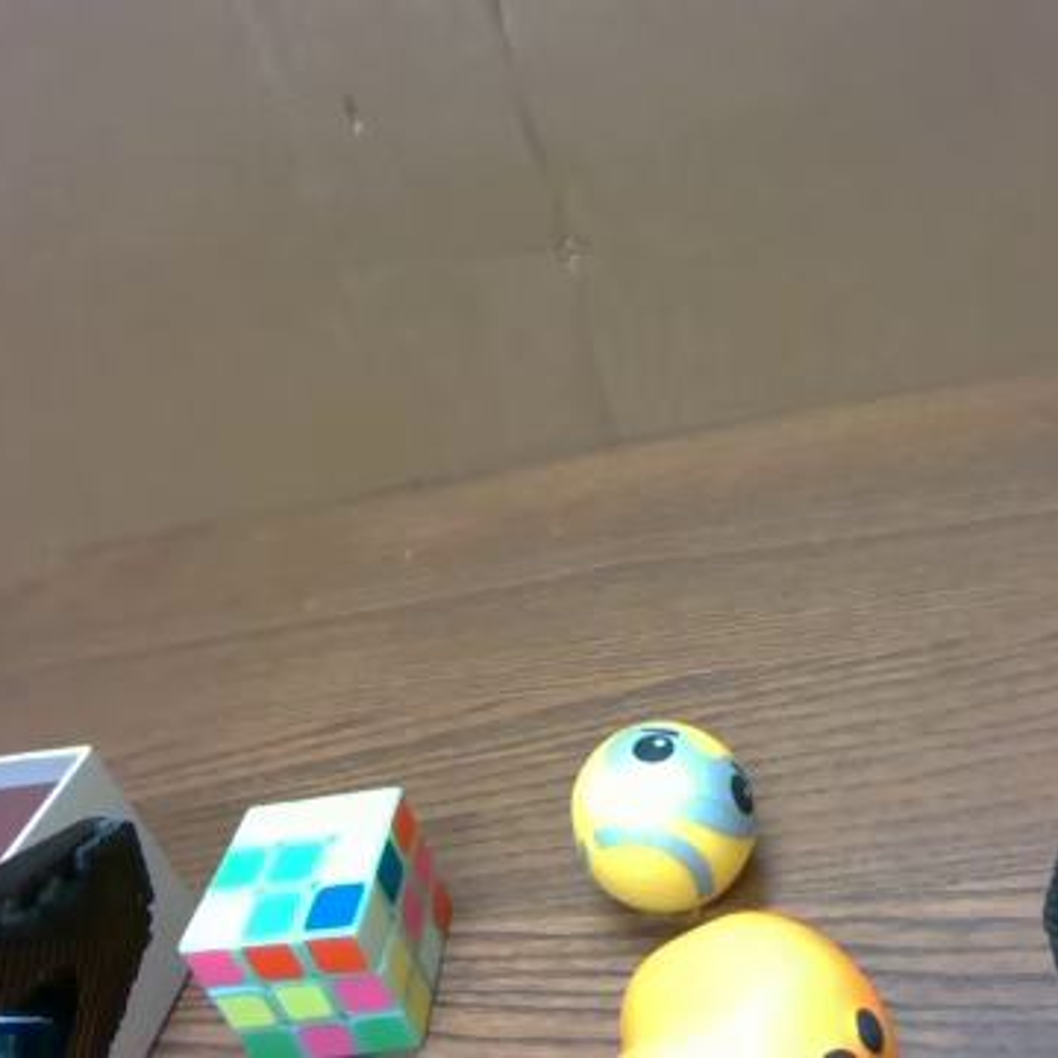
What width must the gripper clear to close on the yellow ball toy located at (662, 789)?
around 5 cm
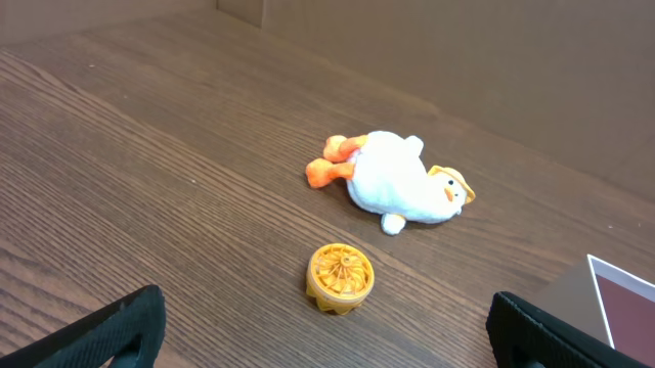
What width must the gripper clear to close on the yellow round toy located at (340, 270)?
around 5 cm
